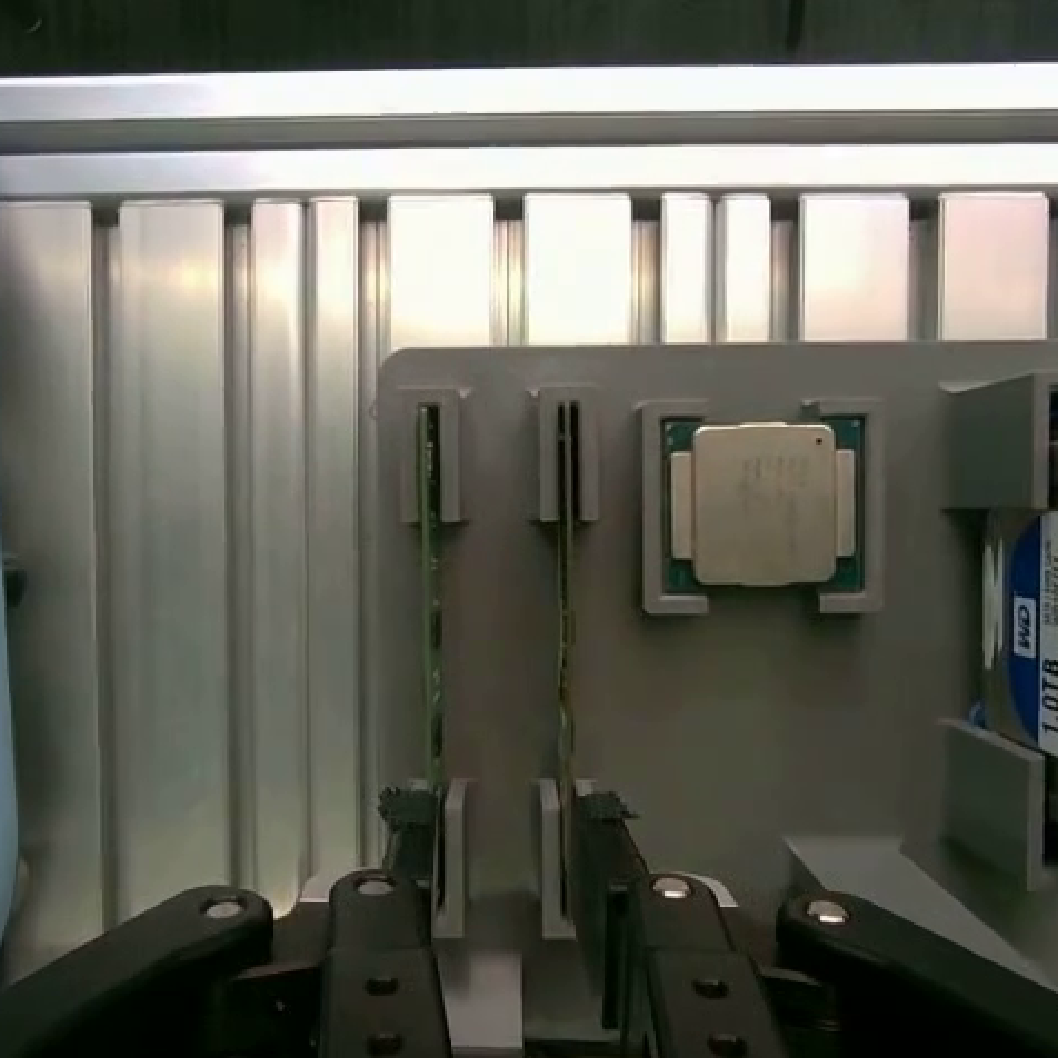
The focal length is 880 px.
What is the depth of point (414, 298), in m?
0.254
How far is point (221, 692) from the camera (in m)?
0.258
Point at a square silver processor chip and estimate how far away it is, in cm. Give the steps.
Pixel: (763, 476)
Endpoints: (764, 425), (764, 585)
Size in the image = 585 − 425 = 160 px
Physical size ≈ 4.3 cm
Distance = focal length × physical size / size in the image = 880 × 4.3 / 160 = 23.6 cm
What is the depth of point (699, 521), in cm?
23.5
